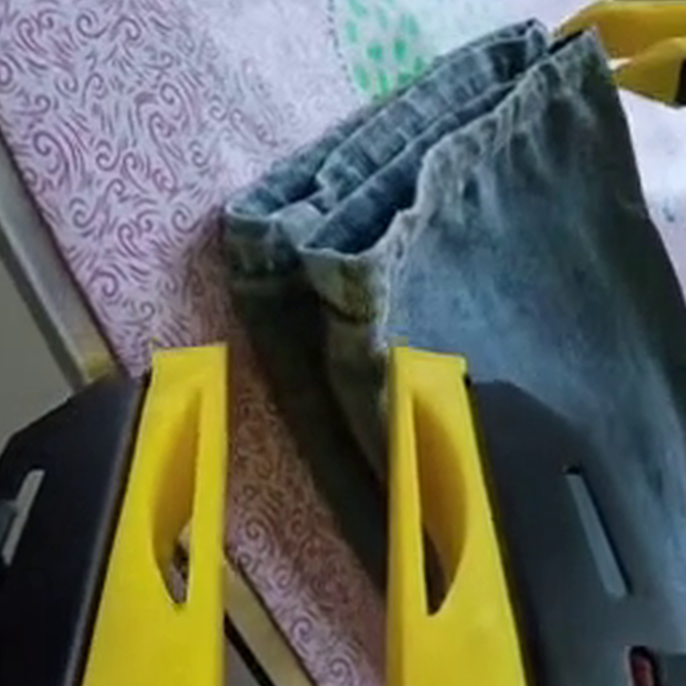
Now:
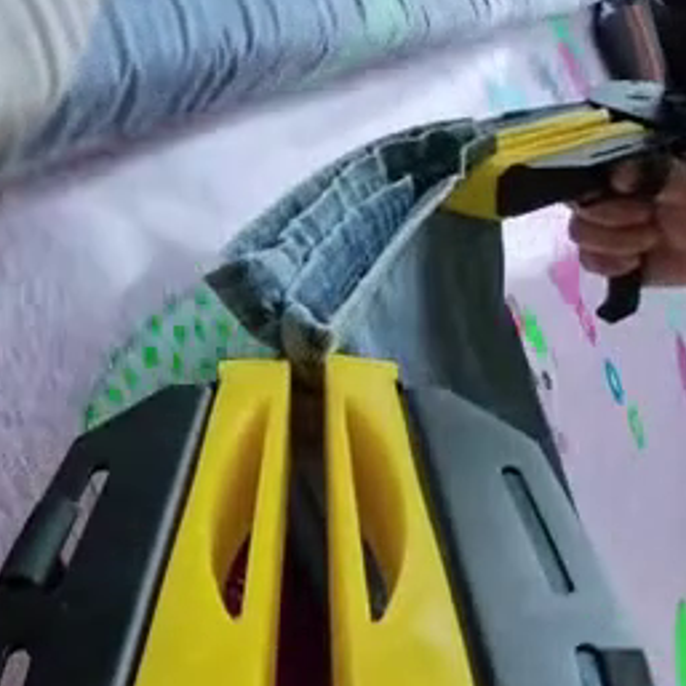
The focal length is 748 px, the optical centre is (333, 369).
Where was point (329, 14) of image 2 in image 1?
out of view
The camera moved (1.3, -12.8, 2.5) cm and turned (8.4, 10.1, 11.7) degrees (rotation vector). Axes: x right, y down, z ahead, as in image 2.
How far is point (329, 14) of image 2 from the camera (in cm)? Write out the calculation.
Match in image 1: out of view, so can't triangulate
Depth ≈ 37.8 cm
